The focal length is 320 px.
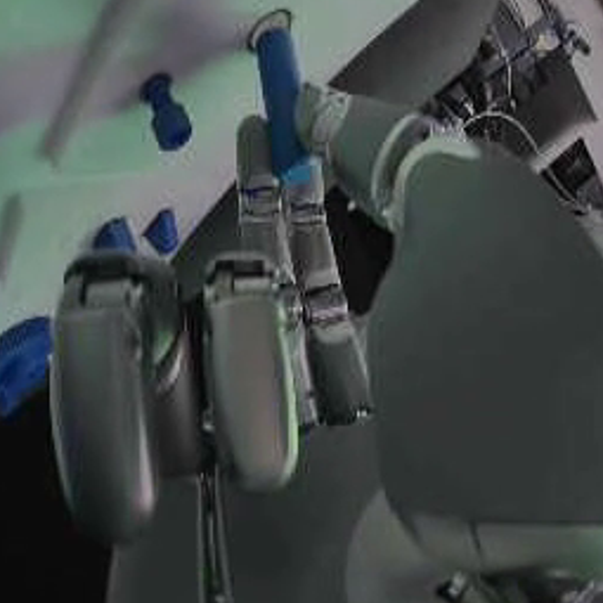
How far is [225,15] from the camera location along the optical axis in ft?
0.314

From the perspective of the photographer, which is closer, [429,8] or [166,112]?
[166,112]

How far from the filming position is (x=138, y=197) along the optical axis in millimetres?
158

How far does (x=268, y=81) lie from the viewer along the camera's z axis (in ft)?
0.383

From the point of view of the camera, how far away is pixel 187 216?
22.9cm

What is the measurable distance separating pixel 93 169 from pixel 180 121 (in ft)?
0.163

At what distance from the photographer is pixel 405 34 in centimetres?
21.0

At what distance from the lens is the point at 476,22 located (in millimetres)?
281

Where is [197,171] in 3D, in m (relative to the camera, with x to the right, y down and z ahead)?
(-0.065, -0.061, 0.185)

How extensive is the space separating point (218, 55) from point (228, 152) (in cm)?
8.4

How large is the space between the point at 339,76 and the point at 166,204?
5.55 inches

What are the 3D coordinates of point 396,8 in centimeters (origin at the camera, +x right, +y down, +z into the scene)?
(5.6, -15.6, 16.6)

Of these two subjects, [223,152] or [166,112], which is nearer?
[166,112]

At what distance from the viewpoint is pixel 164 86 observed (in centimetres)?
10.0

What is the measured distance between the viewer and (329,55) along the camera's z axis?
17.1 cm

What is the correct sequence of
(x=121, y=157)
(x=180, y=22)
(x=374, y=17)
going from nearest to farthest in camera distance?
(x=180, y=22) → (x=121, y=157) → (x=374, y=17)

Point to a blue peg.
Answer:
(280, 93)
